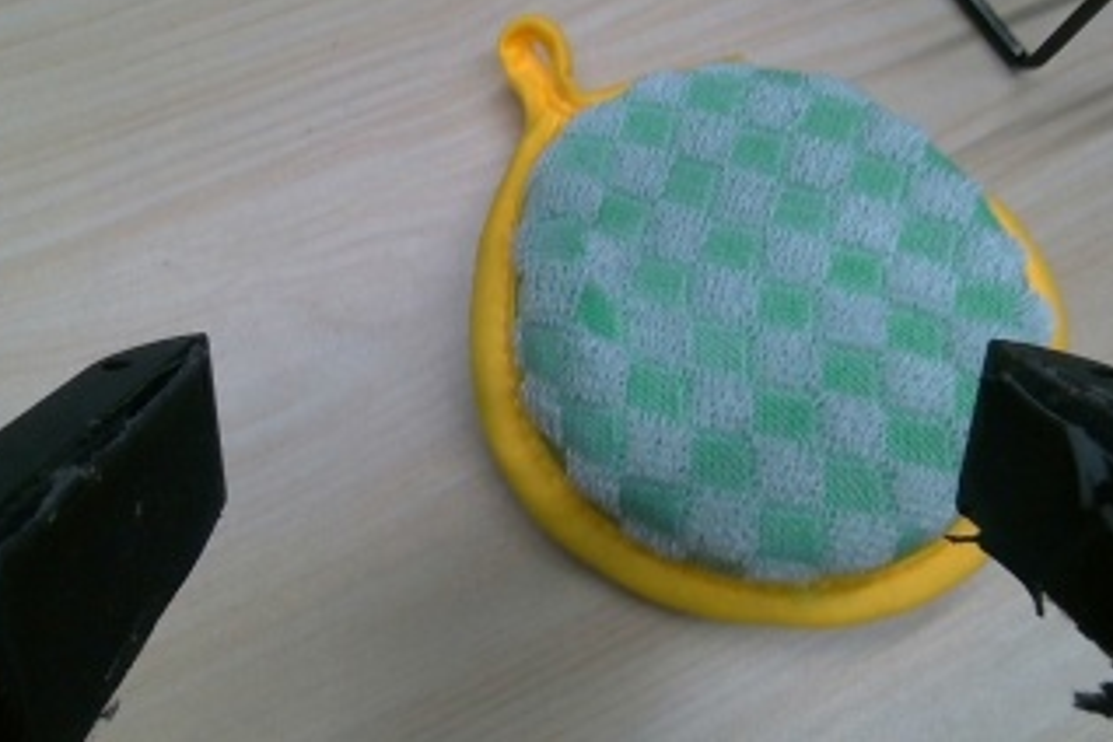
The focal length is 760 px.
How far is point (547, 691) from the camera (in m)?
0.149
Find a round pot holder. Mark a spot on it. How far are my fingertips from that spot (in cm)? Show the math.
Where the fingertips would meet: at (586, 372), depth ~ 11.4 cm
Round pot holder: at (761, 337), depth ~ 14.3 cm
Ahead = object depth - fingertip depth = 14.3 - 11.4 = 2.9 cm
Right of the fingertips ~ 3.6 cm
Down from the fingertips ~ -0.5 cm
Total distance = sqrt(ahead**2 + right**2 + down**2) = sqrt(2.9**2 + 3.6**2 + (-0.5)**2) = 4.6 cm
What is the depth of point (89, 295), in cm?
17.7
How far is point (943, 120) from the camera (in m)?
0.194
